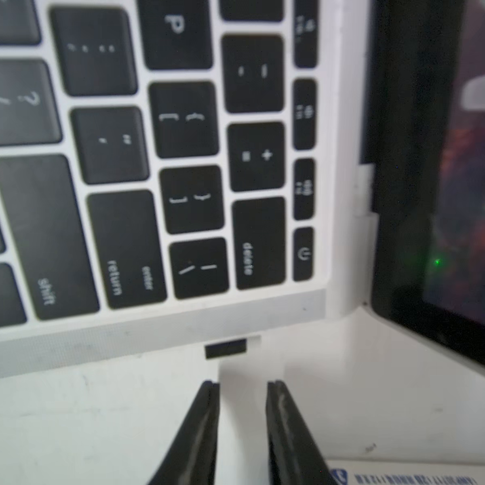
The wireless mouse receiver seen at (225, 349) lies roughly 1.8 cm from the fingertips.
